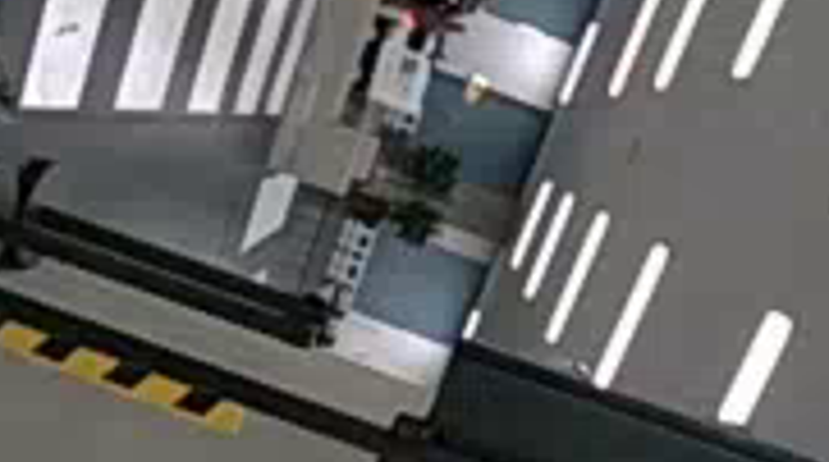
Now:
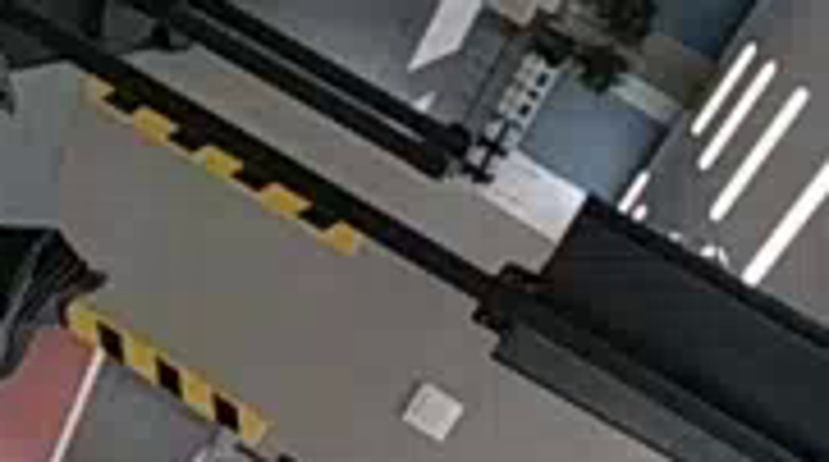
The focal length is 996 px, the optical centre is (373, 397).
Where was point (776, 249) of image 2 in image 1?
[614, 360]
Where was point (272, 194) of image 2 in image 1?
[149, 386]
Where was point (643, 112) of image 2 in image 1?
[462, 255]
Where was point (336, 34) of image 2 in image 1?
[171, 228]
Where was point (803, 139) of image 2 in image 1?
[615, 256]
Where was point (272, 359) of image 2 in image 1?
out of view
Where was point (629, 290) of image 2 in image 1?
[515, 418]
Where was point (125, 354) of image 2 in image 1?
out of view
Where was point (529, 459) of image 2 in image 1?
out of view
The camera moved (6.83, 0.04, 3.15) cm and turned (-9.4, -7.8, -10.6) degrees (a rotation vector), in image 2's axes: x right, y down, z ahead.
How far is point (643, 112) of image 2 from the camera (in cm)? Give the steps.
Same point in image 1: (462, 255)
Lens distortion: small
With the camera's turn undone = (462, 255) rotated by (9.4, 7.8, 10.6) degrees = (649, 111)
Shift in x = 649 − 643 = 6 px, too small to triangulate
Estimated depth ≈ 1064.9 cm
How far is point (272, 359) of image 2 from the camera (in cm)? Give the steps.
Same point in image 1: out of view, so can't triangulate
Estimated depth ≈ 251.9 cm
